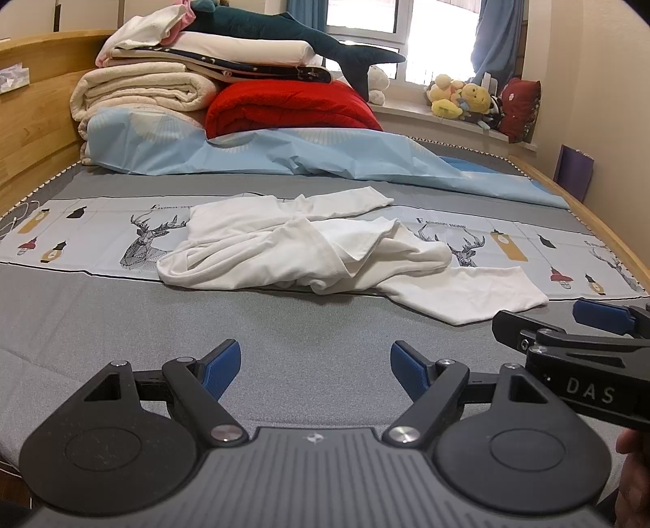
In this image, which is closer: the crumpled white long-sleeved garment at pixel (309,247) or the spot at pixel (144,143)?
The crumpled white long-sleeved garment at pixel (309,247).
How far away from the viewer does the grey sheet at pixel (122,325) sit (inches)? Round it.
14in.
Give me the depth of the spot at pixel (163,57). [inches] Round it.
29in.
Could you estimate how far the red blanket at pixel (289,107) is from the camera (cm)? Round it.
80cm.
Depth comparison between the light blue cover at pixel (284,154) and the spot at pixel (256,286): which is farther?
The light blue cover at pixel (284,154).
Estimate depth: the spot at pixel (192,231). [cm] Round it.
51cm.
